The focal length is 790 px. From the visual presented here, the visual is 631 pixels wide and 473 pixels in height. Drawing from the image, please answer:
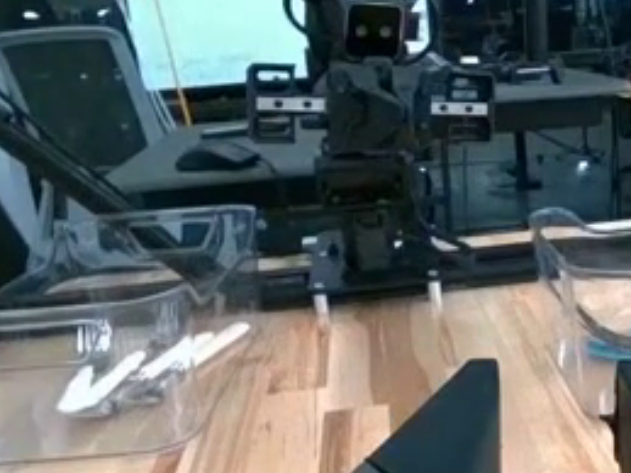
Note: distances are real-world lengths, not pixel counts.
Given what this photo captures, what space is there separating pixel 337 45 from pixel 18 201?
0.36m

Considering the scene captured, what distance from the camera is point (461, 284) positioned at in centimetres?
76.5

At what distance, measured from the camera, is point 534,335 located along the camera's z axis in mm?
629

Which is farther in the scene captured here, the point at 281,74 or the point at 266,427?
the point at 281,74

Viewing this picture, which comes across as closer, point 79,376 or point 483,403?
point 483,403

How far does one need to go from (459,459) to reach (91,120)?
2.38 meters

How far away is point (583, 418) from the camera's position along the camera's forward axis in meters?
0.49

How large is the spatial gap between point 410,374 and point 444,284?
184 mm

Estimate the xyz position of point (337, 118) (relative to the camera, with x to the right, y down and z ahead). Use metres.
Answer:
(0.018, -0.084, 0.577)

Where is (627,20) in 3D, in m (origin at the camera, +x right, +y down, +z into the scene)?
(1.385, -0.972, 3.351)

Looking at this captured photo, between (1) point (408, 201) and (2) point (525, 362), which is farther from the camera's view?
(1) point (408, 201)

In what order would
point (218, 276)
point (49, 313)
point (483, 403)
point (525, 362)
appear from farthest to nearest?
point (218, 276) > point (525, 362) > point (49, 313) > point (483, 403)

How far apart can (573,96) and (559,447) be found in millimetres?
780

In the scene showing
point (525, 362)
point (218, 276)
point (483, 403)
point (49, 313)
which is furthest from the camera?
point (218, 276)

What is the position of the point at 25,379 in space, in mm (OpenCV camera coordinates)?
(-174, 89, 537)

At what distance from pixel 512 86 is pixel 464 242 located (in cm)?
46.7

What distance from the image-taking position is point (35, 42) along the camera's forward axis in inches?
90.15

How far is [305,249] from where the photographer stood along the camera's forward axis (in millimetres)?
939

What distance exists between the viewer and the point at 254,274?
2.539 feet

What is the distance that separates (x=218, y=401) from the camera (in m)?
0.60

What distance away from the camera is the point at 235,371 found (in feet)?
2.12

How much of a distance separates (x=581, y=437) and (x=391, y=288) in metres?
0.32

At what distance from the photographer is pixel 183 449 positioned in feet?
1.76
